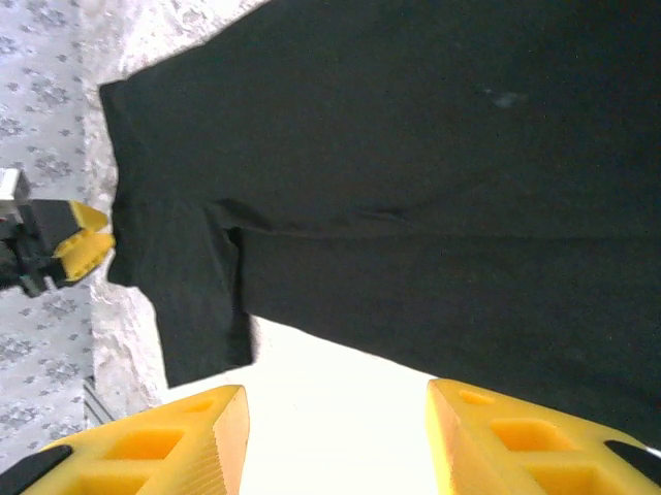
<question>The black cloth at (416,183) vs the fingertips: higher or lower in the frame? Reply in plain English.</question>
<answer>The black cloth at (416,183) is higher in the frame.</answer>
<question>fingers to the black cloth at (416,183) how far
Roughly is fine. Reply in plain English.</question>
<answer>About 147 millimetres from the black cloth.</answer>
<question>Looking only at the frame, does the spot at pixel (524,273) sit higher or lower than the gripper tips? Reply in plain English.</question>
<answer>In the frame, the spot at pixel (524,273) appears higher than the gripper tips.</answer>
